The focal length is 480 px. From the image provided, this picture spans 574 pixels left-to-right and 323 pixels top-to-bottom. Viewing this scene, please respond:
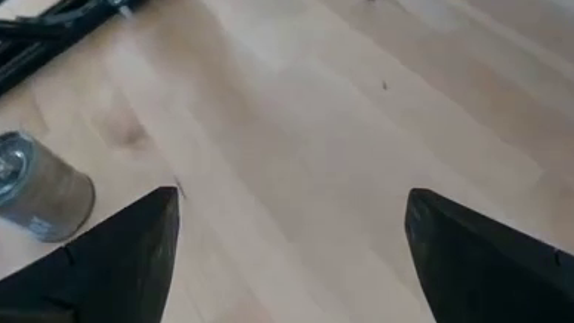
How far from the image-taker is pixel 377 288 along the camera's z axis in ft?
1.222

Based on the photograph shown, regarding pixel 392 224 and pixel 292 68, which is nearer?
pixel 392 224

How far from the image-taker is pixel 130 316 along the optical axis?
3.02 inches

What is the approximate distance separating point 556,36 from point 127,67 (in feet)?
1.461

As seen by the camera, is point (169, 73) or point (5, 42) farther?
point (5, 42)

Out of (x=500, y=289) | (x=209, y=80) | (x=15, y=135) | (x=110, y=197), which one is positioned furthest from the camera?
(x=209, y=80)

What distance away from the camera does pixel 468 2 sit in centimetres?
47.5

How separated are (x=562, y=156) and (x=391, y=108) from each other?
0.453 ft

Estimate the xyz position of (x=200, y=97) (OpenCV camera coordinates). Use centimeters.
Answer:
(-9.3, -6.9, 50.4)

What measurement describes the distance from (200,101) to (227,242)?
16.1cm

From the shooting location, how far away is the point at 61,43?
0.591 metres

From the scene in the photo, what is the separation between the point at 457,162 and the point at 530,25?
15.6cm

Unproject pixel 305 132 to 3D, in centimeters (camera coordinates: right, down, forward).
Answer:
(1.7, -2.8, 45.1)

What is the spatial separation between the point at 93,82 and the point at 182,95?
0.130 m

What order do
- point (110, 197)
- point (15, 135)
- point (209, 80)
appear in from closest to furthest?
point (15, 135), point (110, 197), point (209, 80)

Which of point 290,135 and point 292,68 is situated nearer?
point 290,135

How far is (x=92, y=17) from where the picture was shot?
592 mm

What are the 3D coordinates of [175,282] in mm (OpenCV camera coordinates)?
(-96, 103, 413)

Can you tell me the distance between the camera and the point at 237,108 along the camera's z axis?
0.484 m

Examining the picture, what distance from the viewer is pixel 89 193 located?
467 millimetres

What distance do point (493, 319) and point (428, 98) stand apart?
0.379 metres

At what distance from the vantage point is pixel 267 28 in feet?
1.726

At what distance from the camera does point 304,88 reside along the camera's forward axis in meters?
0.476
